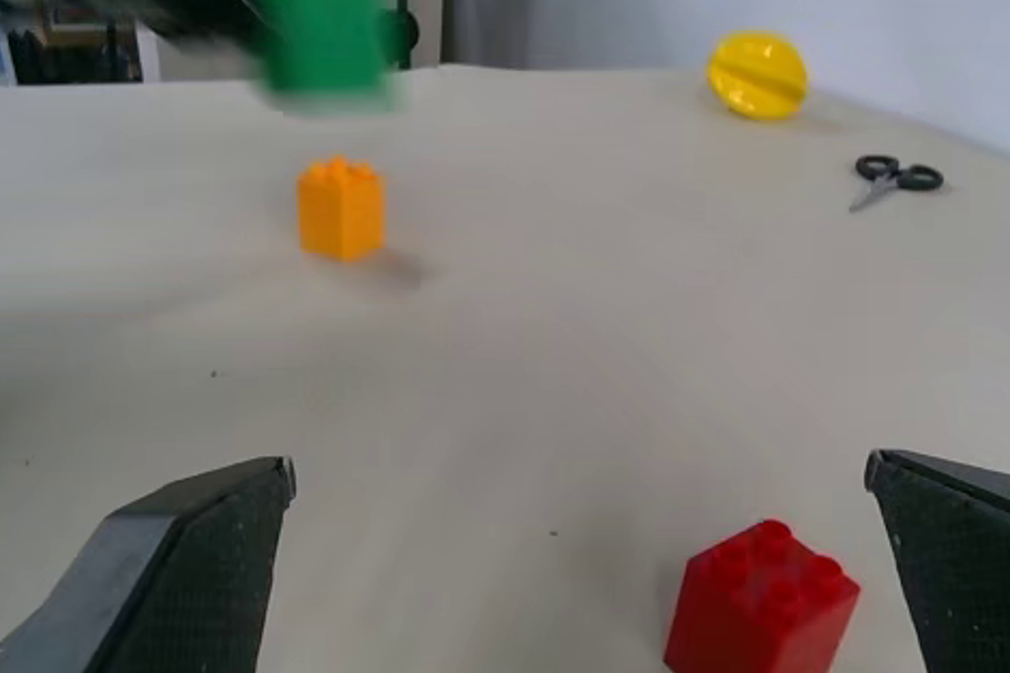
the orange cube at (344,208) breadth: 4 centimetres.
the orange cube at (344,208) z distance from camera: 40 centimetres.
